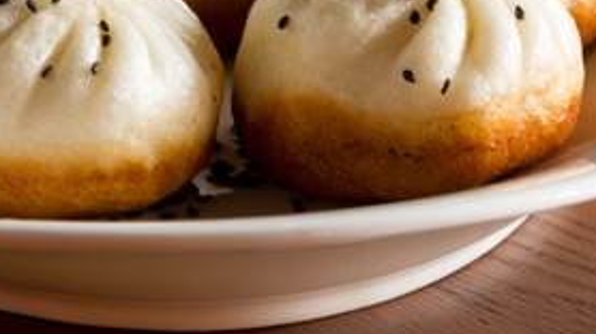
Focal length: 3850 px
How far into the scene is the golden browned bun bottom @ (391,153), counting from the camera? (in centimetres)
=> 65.2 cm.
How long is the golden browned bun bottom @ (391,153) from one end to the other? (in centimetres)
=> 5.5 cm.
